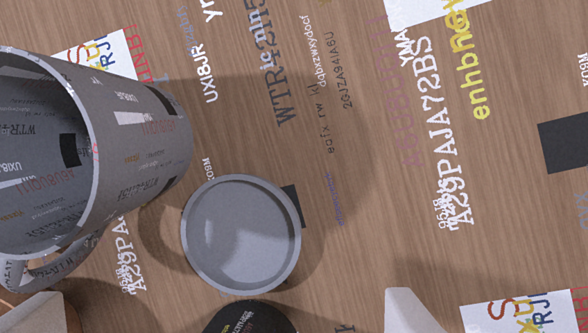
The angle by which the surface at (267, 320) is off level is 90 degrees.
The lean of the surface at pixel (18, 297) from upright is 7 degrees.
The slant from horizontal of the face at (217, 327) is 90 degrees.
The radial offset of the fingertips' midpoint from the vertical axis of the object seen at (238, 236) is 2 centimeters.
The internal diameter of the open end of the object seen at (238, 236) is 6 centimeters.
